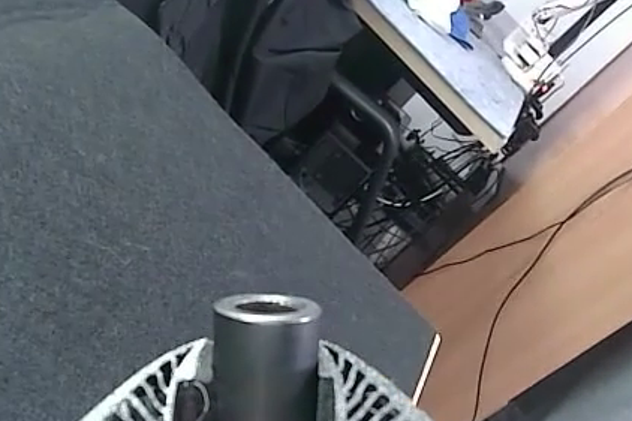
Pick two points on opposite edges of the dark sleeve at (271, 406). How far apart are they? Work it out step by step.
Physical size ~ 1.9 cm
Edges: (211, 402), (316, 409)
Size in the image = sqrt((316 - 211)**2 + (409 - 402)**2) = 105 px
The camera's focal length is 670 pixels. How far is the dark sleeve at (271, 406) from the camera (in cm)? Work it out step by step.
Distance from the camera = focal length * physical size / size in the image = 670 * 1.9 / 105 = 12.1 cm
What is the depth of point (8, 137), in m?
0.286
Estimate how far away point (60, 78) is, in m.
0.332
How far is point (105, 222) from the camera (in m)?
0.291
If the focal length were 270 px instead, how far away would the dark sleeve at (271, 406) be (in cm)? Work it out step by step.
Distance from the camera = focal length * physical size / size in the image = 270 * 1.9 / 105 = 4.9 cm
